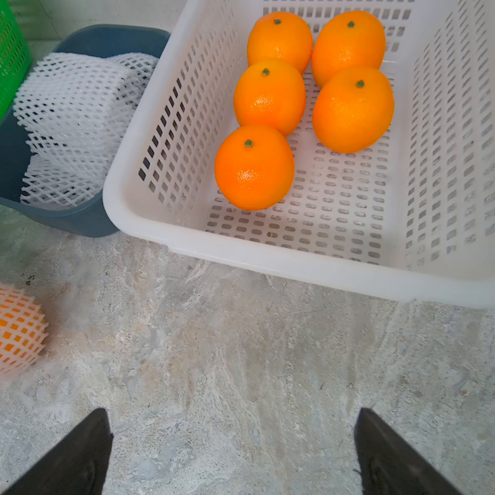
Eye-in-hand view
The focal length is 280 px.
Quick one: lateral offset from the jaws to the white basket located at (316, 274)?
That's 5.0 cm to the right.

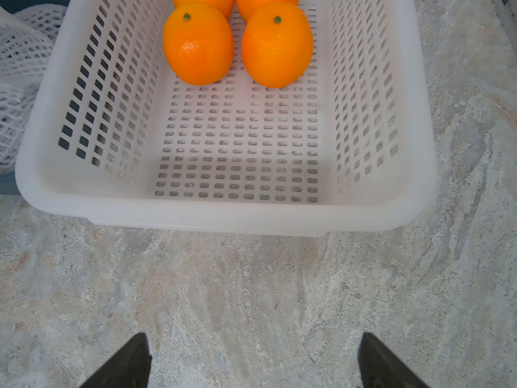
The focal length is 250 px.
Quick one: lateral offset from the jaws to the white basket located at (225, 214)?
That's 1.6 cm to the left.

